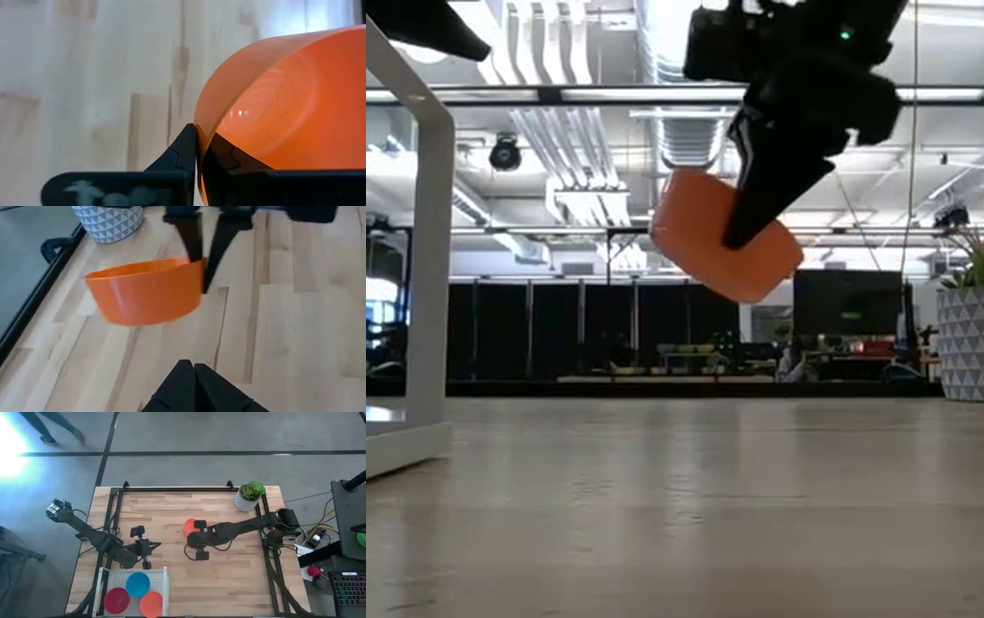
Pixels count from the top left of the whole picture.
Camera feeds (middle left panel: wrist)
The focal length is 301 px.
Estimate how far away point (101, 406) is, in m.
0.381
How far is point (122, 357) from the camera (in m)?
0.421
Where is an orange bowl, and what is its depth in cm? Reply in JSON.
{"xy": [143, 292], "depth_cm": 24.2}
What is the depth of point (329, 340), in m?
0.337
